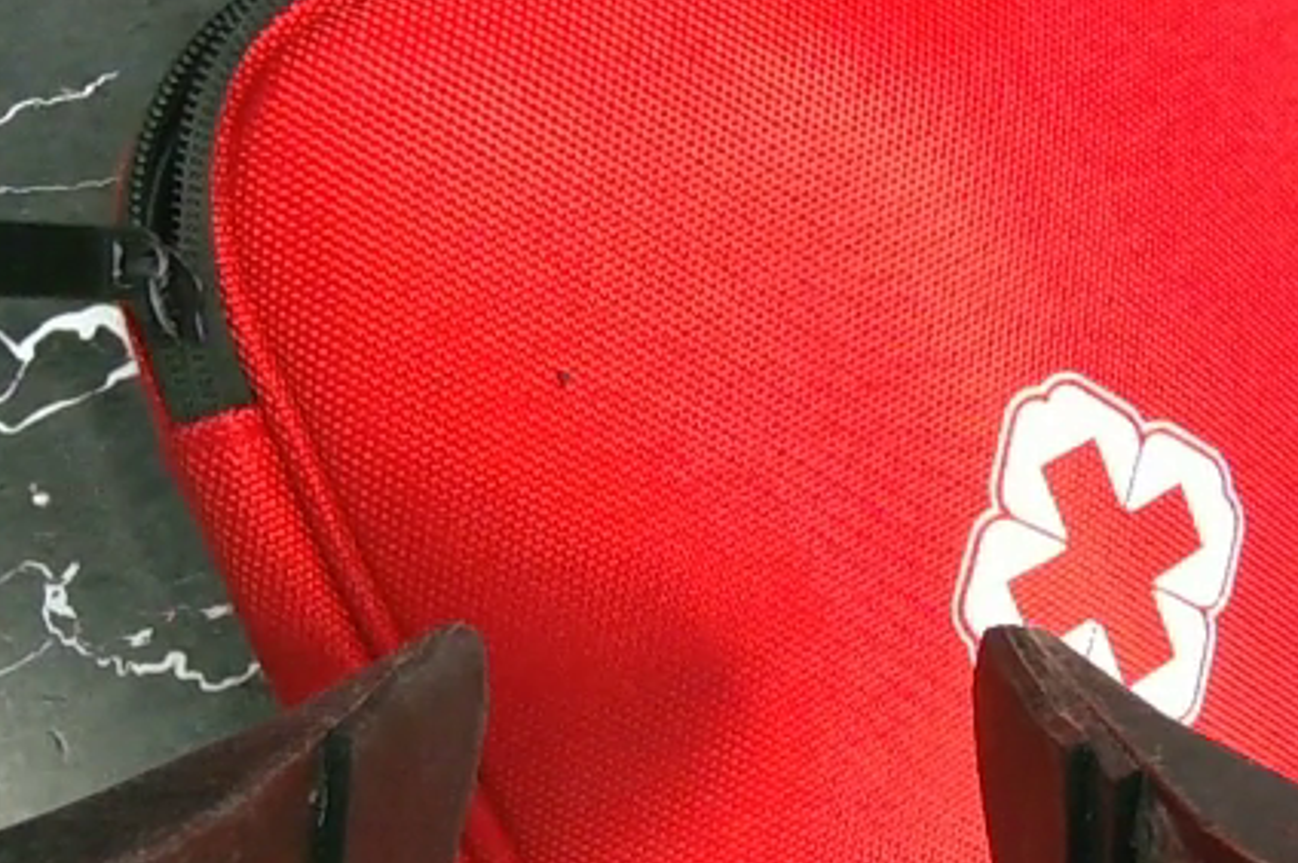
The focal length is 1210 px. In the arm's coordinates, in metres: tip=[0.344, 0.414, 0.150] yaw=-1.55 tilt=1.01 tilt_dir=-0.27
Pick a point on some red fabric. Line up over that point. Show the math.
Red fabric: pixel (684, 249)
Where the gripper would land: (649, 635)
Error right in the picture ≈ 0.004 m
Error up in the picture ≈ 0.056 m
Picture right, in the arm's axes = (cos(yaw), sin(yaw)) = (cos(-1.55), sin(-1.55)) = (0.021, -1.000)
Picture up, in the arm's axes = (-sin(yaw), cos(yaw)) = (1.000, 0.021)
Move = error right × picture right + error up × picture up = 0.004 × (0.021, -1.000) + 0.056 × (1.000, 0.021) = (0.056, -0.003) m
Goal = tip + move = (0.344, 0.414) + (0.056, -0.003) = (0.400, 0.411) m
Distance to move = √(0.056² + (-0.003)²) = 0.056 m
Lined up before moving (within 0.02 m)? 0.056 ≥ 0.02, so no
